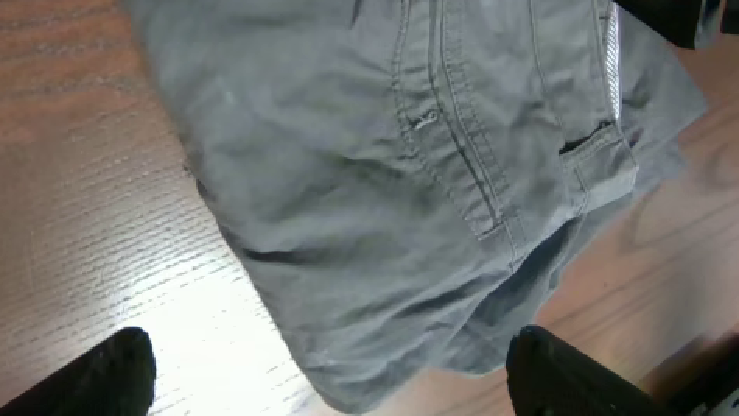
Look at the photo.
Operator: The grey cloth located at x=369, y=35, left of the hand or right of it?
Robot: right
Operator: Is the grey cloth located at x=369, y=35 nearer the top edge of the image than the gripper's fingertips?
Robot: yes
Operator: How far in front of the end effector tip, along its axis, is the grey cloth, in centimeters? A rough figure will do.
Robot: about 19 cm
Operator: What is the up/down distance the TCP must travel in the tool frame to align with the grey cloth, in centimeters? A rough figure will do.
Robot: 2 cm up
